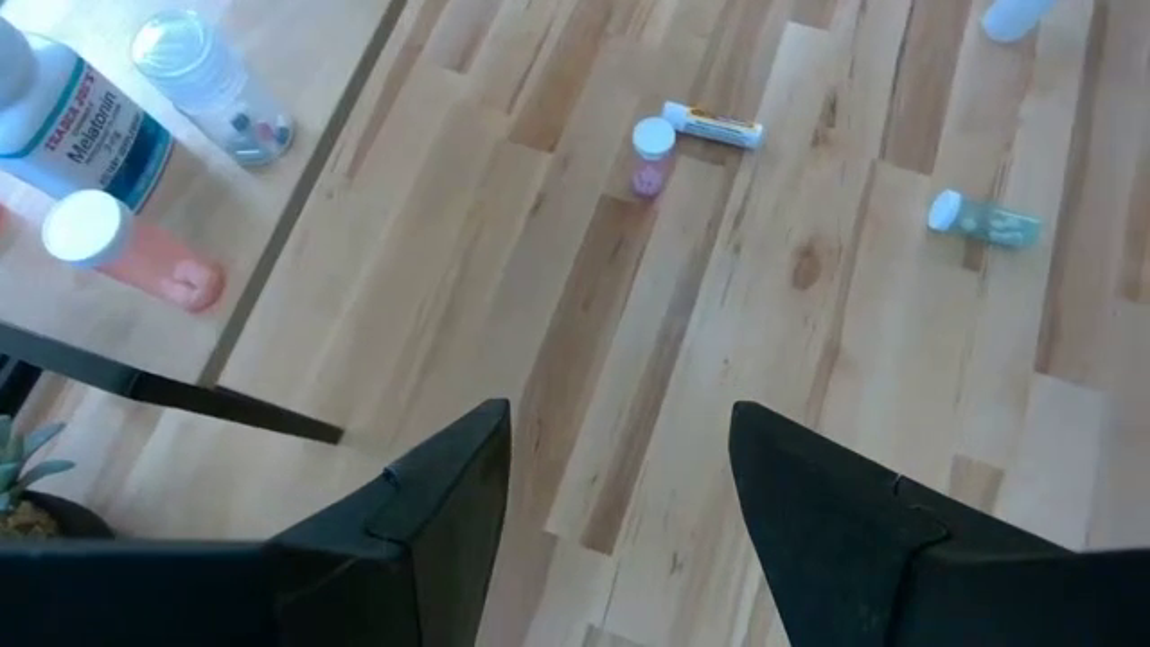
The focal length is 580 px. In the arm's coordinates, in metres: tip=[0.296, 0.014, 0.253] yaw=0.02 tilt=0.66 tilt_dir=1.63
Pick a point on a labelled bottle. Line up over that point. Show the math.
Labelled bottle: pixel (81, 141)
Spot straight below the gripper: (613, 489)
Error right in the picture ≈ -0.206 m
Error up in the picture ≈ 0.123 m
Picture right, in the arm's axes = (cos(yaw), sin(yaw)) = (cos(0.02), sin(0.02)) = (1.000, 0.020)
Picture up, in the arm's axes = (-sin(yaw), cos(yaw)) = (-0.020, 1.000)
Move = error right × picture right + error up × picture up = -0.206 × (1.000, 0.020) + 0.123 × (-0.020, 1.000) = (-0.208, 0.119) m
Target = tip + move = (0.296, 0.014) + (-0.208, 0.119) = (0.088, 0.133) m
Length of the move = √((-0.208)² + 0.119²) = 0.240 m
Lined up before the move (within 0.02 m)? 0.240 ≥ 0.02, so no
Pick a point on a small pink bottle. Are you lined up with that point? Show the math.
Small pink bottle: pixel (94, 232)
Spot straight below the gripper: (613, 489)
Error right in the picture ≈ -0.173 m
Error up in the picture ≈ 0.073 m
Picture right, in the arm's axes = (cos(yaw), sin(yaw)) = (cos(0.02), sin(0.02)) = (1.000, 0.020)
Picture up, in the arm's axes = (-sin(yaw), cos(yaw)) = (-0.020, 1.000)
Move = error right × picture right + error up × picture up = -0.173 × (1.000, 0.020) + 0.073 × (-0.020, 1.000) = (-0.174, 0.070) m
Target = tip + move = (0.296, 0.014) + (-0.174, 0.070) = (0.122, 0.084) m
Length of the move = √((-0.174)² + 0.070²) = 0.188 m
Lined up (within 0.02 m)? 0.188 ≥ 0.02, so no
